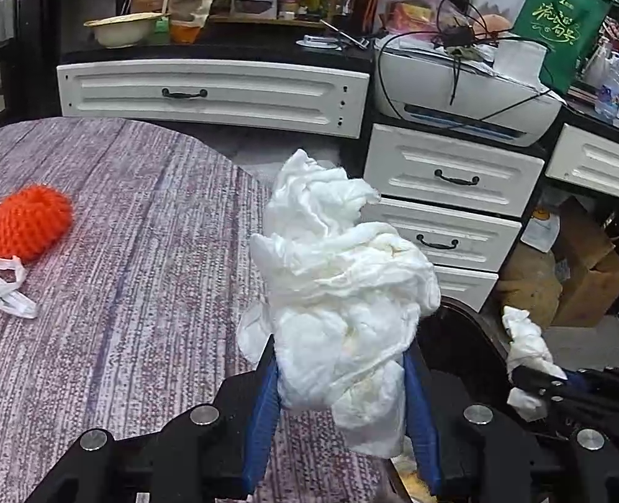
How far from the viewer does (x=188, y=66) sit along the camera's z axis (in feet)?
2.389

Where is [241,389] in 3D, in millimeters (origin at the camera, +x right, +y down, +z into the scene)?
(-17, 33, 87)

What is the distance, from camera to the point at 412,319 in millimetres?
106

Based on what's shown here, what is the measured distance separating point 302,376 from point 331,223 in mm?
47

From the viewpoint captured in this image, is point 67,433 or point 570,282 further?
point 570,282

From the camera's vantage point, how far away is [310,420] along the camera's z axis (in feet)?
0.576

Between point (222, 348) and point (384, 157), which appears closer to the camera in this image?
point (222, 348)

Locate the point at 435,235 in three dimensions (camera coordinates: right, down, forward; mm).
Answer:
(317, -41, 926)

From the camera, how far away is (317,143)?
0.889 m

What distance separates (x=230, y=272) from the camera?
0.253 metres

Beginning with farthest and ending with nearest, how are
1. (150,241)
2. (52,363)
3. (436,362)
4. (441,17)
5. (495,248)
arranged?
(495,248), (441,17), (436,362), (150,241), (52,363)

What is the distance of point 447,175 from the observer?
0.832 metres

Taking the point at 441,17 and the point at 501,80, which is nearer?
the point at 501,80

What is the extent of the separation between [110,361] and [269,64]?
0.689 m

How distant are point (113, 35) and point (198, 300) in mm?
808

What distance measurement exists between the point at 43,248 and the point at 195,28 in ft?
2.192

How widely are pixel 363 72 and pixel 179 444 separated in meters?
0.772

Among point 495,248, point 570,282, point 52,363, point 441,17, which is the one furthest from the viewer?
point 570,282

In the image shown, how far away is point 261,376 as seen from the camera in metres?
0.091

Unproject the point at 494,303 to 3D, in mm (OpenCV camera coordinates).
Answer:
(627, 180, 1184)

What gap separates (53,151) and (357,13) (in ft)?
2.892

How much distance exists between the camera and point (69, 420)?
0.156m

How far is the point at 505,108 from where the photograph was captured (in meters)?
0.673
